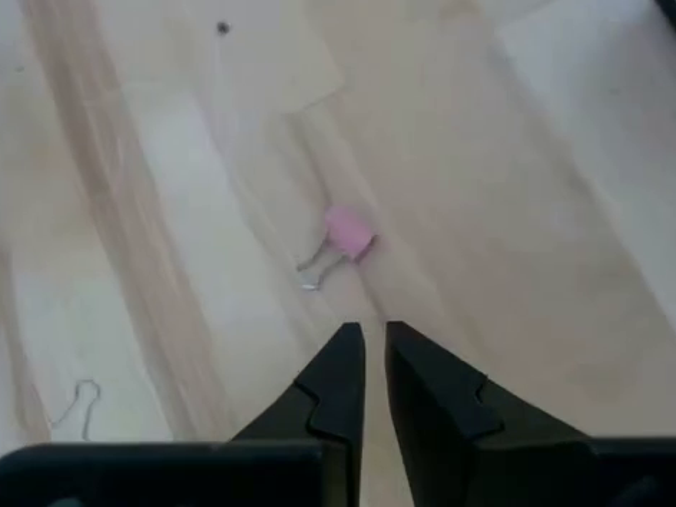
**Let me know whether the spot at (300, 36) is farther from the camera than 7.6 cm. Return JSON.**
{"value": true}

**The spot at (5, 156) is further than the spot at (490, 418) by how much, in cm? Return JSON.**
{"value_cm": 9}

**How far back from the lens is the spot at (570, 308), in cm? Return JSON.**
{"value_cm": 12}

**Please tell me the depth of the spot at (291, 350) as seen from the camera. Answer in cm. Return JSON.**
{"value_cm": 13}

